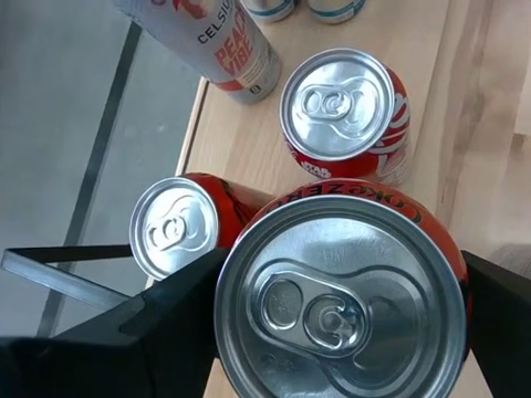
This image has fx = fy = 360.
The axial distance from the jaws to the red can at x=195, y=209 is 7 cm.
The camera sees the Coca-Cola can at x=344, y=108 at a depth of 16 cm.
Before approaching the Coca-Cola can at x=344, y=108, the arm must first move 1 cm right and 4 cm up.
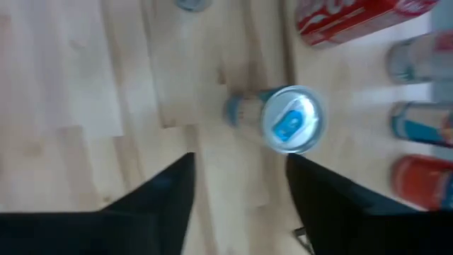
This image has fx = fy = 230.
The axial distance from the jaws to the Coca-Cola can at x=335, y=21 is 12 cm.
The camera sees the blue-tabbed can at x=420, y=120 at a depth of 26 cm.
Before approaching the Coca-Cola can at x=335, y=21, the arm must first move 9 cm right and 7 cm up.
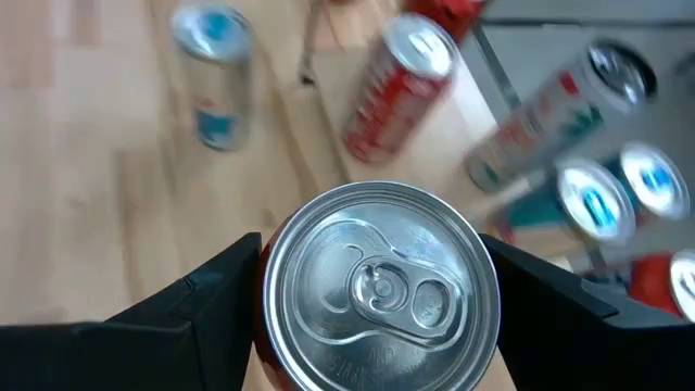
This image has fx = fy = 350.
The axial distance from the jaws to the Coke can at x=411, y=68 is 15 cm.
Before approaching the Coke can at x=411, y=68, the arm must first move 3 cm right and 5 cm up.
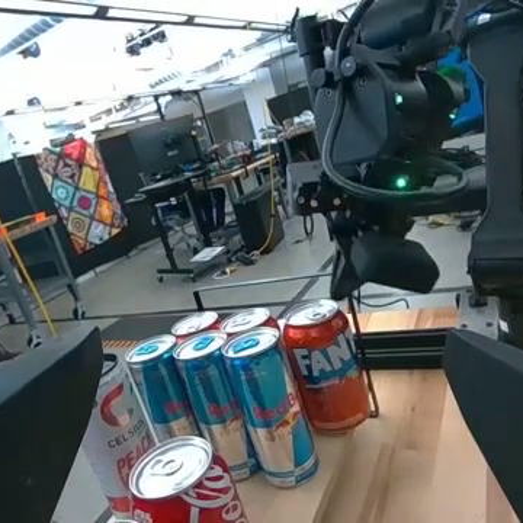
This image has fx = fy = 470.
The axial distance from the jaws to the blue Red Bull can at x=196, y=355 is 26 cm.
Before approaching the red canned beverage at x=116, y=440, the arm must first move 11 cm left and 21 cm down.
